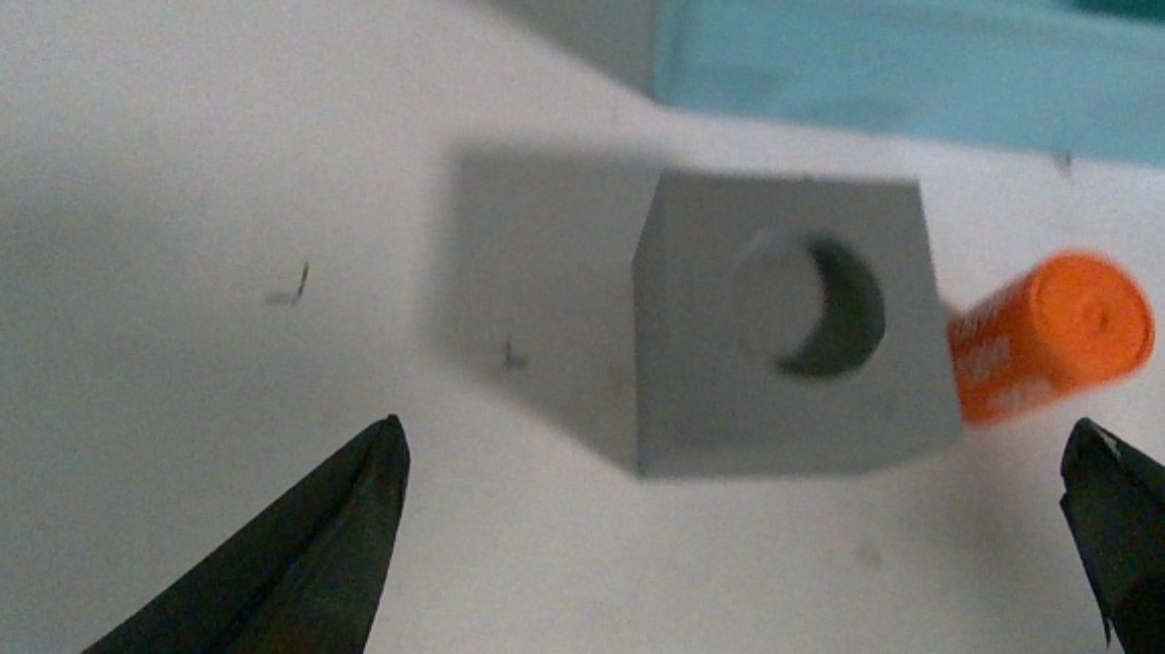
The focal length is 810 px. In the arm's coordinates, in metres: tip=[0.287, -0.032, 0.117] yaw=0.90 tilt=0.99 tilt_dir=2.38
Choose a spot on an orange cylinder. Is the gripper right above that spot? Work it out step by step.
Orange cylinder: at (1071, 328)
Spot straight below the gripper: (569, 572)
Gap right in the picture ≈ 0.149 m
Gap up in the picture ≈ 0.071 m
Picture right, in the arm's axes = (cos(yaw), sin(yaw)) = (cos(0.90), sin(0.90)) = (0.622, 0.783)
Picture up, in the arm's axes = (-sin(yaw), cos(yaw)) = (-0.783, 0.622)
Move = gap right × picture right + gap up × picture up = 0.149 × (0.622, 0.783) + 0.071 × (-0.783, 0.622) = (0.037, 0.161) m
New position = tip + move = (0.287, -0.032) + (0.037, 0.161) = (0.324, 0.129) m
Distance to move = √(0.037² + 0.161²) = 0.165 m
Lined up (within 0.02 m)? 0.165 ≥ 0.02, so no
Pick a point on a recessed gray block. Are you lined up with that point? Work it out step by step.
Recessed gray block: at (792, 328)
Spot straight below the gripper: (569, 572)
Gap right in the picture ≈ 0.061 m
Gap up in the picture ≈ 0.071 m
Picture right, in the arm's axes = (cos(yaw), sin(yaw)) = (cos(0.90), sin(0.90)) = (0.622, 0.783)
Picture up, in the arm's axes = (-sin(yaw), cos(yaw)) = (-0.783, 0.622)
Move = gap right × picture right + gap up × picture up = 0.061 × (0.622, 0.783) + 0.071 × (-0.783, 0.622) = (-0.018, 0.092) m
New position = tip + move = (0.287, -0.032) + (-0.018, 0.092) = (0.269, 0.060) m
Distance to move = √((-0.018)² + 0.092²) = 0.094 m
Lined up (within 0.02 m)? 0.094 ≥ 0.02, so no
